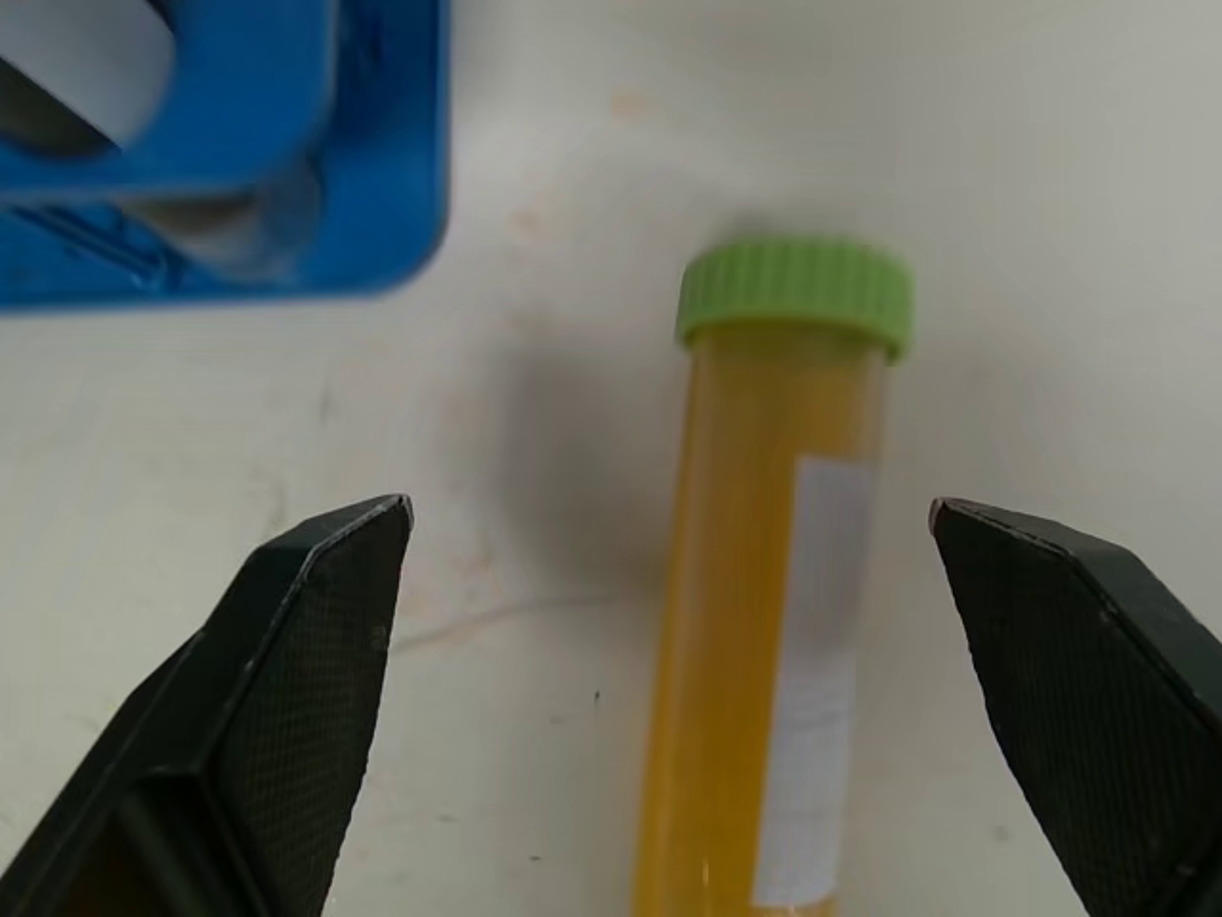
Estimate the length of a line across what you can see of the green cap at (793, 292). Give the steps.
Actual size ≈ 3.4 cm
Endpoints: (683, 284), (911, 302)
Size in the image = sqrt((911 - 683)^2 + (302 - 284)^2) = 229 px
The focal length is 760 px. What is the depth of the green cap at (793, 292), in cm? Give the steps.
Depth = focal length * actual size / size in the image = 760 * 3.4 / 229 = 11.3 cm
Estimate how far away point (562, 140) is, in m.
0.141
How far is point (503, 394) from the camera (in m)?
0.137
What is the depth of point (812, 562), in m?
0.107
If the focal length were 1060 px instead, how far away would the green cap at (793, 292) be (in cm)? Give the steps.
Depth = focal length * actual size / size in the image = 1060 * 3.4 / 229 = 15.7 cm
